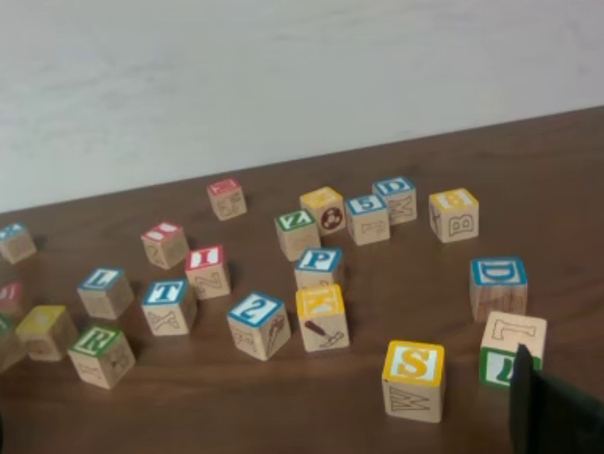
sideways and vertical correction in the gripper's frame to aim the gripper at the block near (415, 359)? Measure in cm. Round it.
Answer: 9 cm to the right, 10 cm down
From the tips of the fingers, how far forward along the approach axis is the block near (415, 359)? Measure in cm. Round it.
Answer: 15 cm
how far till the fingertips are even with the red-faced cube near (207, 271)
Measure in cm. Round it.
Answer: 28 cm
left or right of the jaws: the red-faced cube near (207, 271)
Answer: left
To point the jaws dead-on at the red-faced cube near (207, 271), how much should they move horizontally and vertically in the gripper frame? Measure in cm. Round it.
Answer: 3 cm to the left, 12 cm down
